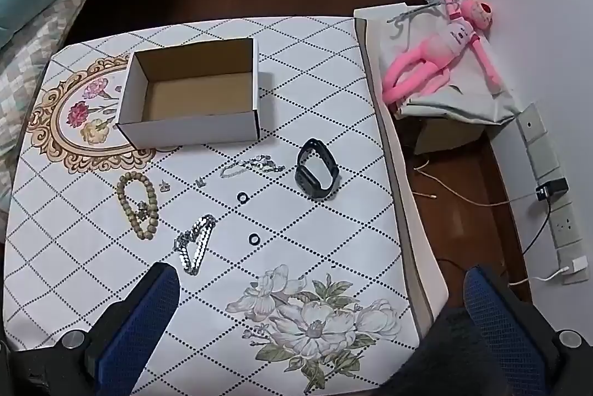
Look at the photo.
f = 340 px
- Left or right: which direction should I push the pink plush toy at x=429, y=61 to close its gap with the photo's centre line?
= left
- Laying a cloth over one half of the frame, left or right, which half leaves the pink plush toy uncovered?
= left
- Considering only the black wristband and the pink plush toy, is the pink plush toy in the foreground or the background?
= the background
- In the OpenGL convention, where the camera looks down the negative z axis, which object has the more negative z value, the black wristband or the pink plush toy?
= the pink plush toy
